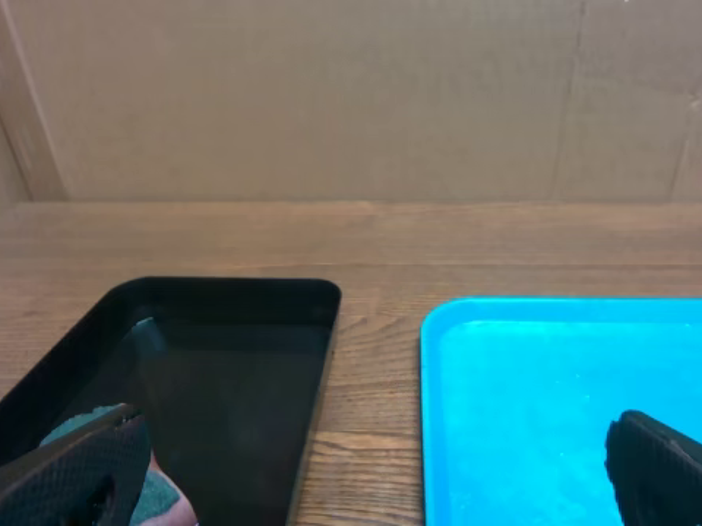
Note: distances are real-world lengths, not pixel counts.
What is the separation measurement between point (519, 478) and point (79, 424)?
0.253 meters

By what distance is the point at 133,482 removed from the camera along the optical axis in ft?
0.305

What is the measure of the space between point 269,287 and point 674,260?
394mm

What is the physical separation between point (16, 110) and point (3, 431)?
547 millimetres

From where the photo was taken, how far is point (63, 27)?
1.966ft

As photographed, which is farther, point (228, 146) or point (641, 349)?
point (228, 146)

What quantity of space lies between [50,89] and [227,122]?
23.8cm

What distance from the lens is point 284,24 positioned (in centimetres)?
55.5

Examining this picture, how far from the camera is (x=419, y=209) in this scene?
595 millimetres

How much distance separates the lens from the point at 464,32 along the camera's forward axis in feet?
1.740

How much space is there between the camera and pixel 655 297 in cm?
40.3

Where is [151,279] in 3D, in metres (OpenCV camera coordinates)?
(-0.162, 0.014, 0.398)

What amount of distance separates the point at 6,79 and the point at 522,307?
0.704 m

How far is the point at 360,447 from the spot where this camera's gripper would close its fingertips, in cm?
21.2

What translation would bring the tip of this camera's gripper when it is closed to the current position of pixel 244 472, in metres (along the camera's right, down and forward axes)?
(-0.067, 0.088, 0.185)

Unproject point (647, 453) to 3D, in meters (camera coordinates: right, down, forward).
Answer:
(0.052, 0.033, 0.079)

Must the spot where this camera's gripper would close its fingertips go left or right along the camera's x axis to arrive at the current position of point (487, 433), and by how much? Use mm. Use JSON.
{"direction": "right", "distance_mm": 80}

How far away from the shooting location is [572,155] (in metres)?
0.575

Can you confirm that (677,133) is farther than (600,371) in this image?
Yes

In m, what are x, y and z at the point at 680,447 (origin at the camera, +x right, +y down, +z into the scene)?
(0.053, 0.030, 0.072)

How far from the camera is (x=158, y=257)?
1.725ft

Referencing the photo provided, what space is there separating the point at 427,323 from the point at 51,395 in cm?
26.0

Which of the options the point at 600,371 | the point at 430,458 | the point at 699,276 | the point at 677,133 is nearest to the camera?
the point at 430,458

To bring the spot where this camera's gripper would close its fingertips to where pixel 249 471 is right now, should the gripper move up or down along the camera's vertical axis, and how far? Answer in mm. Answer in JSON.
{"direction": "down", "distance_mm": 87}

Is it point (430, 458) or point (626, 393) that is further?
point (626, 393)

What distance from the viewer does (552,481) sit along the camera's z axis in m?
0.258

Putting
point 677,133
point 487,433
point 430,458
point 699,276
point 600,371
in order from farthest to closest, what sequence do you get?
point 677,133 → point 699,276 → point 600,371 → point 487,433 → point 430,458
